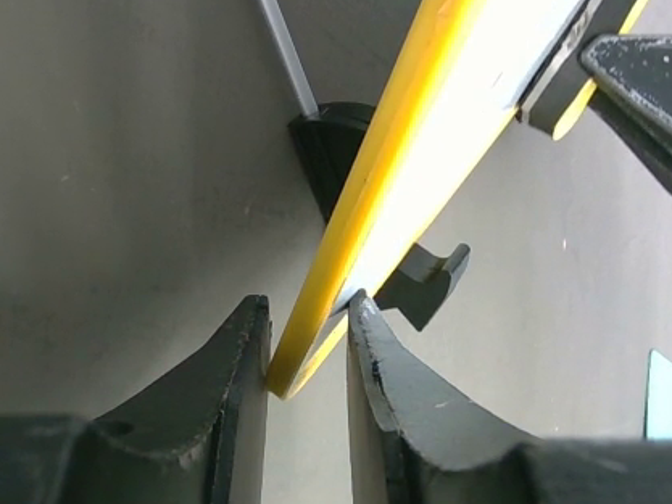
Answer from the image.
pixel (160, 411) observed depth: 8.2 cm.
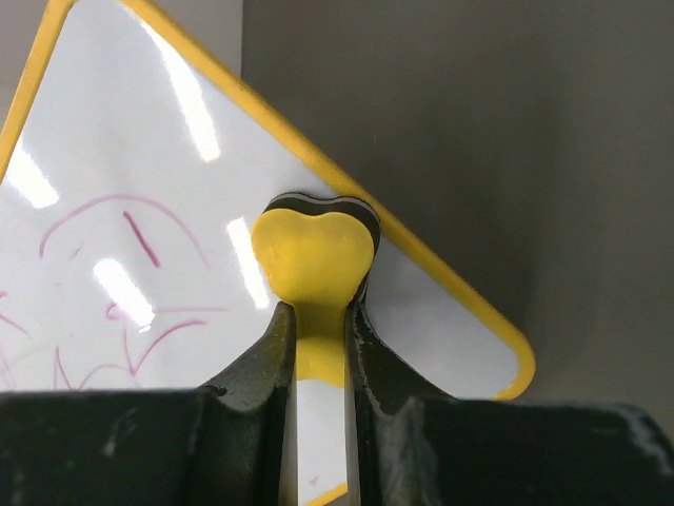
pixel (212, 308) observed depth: 17.1 cm.
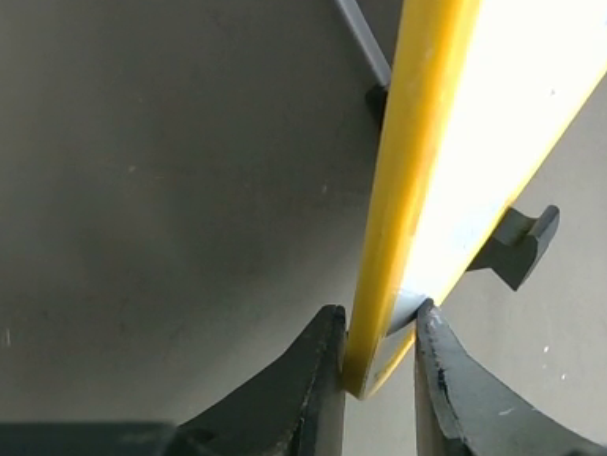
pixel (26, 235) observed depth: 12.2 cm.
